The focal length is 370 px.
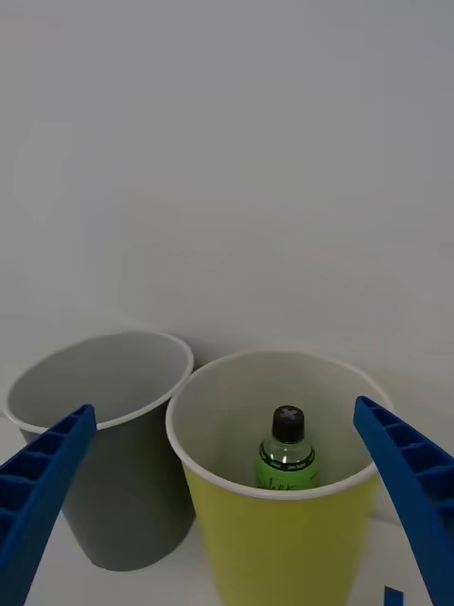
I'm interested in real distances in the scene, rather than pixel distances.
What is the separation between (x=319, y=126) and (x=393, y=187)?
90 millimetres

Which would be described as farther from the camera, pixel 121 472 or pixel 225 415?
pixel 225 415

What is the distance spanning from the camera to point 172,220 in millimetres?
435

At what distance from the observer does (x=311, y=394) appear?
423 millimetres

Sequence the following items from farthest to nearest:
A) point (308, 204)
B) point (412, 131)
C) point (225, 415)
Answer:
1. point (225, 415)
2. point (308, 204)
3. point (412, 131)

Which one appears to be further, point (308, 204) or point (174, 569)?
point (174, 569)

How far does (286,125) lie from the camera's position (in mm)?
357

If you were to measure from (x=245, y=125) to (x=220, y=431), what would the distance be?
0.326 m

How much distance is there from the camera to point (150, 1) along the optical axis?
0.356 metres

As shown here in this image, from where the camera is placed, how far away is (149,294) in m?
0.484

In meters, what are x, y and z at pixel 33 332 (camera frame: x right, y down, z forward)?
(-0.303, 0.043, 0.590)

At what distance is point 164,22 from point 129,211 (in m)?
0.196

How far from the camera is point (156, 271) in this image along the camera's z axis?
0.467 m

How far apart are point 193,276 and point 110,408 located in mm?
220

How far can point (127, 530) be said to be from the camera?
39.6cm

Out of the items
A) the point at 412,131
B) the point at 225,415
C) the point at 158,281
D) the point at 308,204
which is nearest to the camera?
the point at 412,131

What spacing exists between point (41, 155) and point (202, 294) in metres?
0.266

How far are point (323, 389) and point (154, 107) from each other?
357mm

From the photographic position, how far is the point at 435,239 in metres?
0.343

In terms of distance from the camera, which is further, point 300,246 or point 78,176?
point 78,176

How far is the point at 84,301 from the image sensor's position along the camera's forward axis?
0.527 meters

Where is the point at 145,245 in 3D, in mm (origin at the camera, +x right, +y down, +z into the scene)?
(-96, -74, 460)

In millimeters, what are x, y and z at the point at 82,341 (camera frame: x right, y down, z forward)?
(-186, 47, 491)
